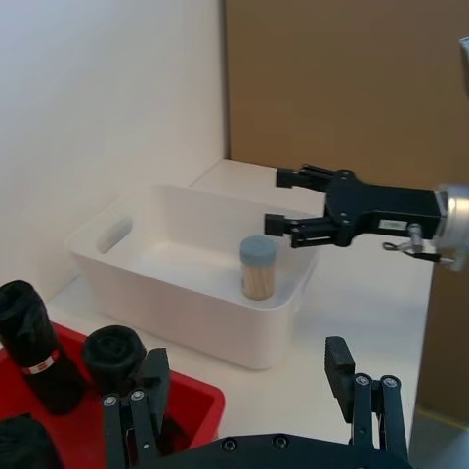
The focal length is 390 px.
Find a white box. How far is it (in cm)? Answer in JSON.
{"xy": [182, 292], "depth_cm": 41.1}
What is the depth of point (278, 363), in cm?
45.5
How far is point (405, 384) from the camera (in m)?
0.424
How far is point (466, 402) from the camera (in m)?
1.006
